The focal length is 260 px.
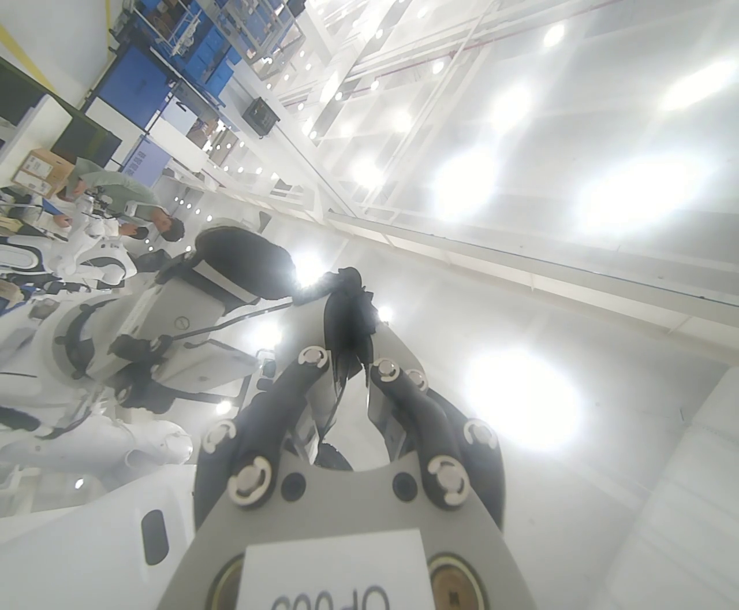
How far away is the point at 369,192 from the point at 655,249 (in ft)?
14.292

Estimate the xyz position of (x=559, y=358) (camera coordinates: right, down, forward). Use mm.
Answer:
(2362, 637, 2975)

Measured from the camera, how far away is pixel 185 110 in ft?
15.716

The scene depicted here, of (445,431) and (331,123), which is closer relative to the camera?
(445,431)

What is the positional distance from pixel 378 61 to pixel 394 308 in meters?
5.257

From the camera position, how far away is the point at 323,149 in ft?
20.024

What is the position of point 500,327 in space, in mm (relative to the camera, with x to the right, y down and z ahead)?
(1940, 328, 3431)

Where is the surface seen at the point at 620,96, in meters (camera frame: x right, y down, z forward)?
(3.104, -2.425, 3.012)

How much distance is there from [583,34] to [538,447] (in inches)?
211.11

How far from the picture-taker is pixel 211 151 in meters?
5.650

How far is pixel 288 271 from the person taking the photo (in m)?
0.167

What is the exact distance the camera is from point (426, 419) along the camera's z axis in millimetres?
74

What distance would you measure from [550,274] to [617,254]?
60.9 centimetres

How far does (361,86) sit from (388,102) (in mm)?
1074

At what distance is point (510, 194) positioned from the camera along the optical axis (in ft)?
11.693

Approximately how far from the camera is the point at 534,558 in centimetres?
268.9

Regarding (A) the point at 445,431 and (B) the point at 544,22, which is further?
(B) the point at 544,22

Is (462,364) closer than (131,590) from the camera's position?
No

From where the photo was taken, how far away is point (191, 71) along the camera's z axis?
152.24 inches

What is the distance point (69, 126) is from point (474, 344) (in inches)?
179.41

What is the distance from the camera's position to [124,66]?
3.945m

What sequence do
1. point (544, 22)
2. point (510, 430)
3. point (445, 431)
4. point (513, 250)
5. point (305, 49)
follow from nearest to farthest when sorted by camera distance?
point (445, 431)
point (510, 430)
point (513, 250)
point (544, 22)
point (305, 49)

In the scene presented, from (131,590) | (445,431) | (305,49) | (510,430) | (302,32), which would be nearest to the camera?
(445,431)
